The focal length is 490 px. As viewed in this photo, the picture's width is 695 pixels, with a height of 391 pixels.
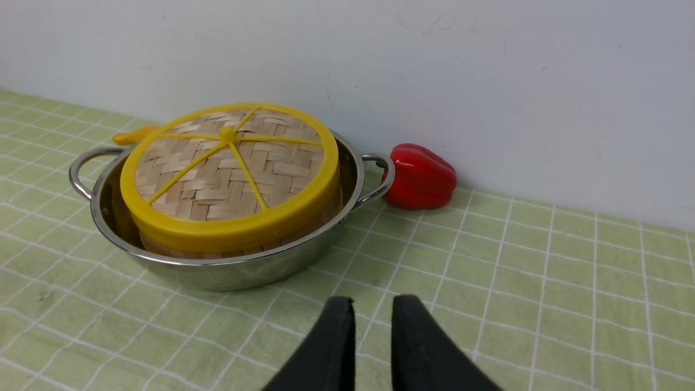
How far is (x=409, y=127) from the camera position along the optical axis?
61.8cm

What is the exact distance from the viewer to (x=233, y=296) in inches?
19.03

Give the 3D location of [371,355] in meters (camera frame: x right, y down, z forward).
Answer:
(0.012, 0.131, 0.428)

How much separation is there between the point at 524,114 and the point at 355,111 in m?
0.206

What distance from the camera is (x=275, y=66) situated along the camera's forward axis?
2.082ft

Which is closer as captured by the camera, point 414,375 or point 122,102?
point 414,375

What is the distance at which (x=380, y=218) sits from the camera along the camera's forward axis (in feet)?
1.920

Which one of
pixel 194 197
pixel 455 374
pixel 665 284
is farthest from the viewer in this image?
pixel 665 284

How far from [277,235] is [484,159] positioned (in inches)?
11.36

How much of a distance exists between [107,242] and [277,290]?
21.2 cm

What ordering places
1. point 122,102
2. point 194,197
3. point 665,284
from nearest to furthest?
point 194,197 < point 665,284 < point 122,102

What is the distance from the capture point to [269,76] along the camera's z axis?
64.8cm

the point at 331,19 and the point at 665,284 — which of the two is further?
the point at 331,19

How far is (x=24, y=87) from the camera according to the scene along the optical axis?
0.836 meters

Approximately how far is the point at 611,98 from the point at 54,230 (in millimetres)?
629

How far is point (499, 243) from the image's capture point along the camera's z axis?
1.800ft

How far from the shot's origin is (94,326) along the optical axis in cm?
45.3

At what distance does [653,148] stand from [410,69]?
0.276 meters

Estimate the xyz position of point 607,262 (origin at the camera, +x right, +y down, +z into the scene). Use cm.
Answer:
(26.5, 6.1, 52.6)

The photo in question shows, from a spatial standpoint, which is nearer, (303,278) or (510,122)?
(303,278)

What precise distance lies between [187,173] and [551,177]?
41.1 centimetres

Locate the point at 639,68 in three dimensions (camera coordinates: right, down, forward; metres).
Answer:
(0.277, -0.134, 0.487)

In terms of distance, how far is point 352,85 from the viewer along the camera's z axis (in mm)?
612
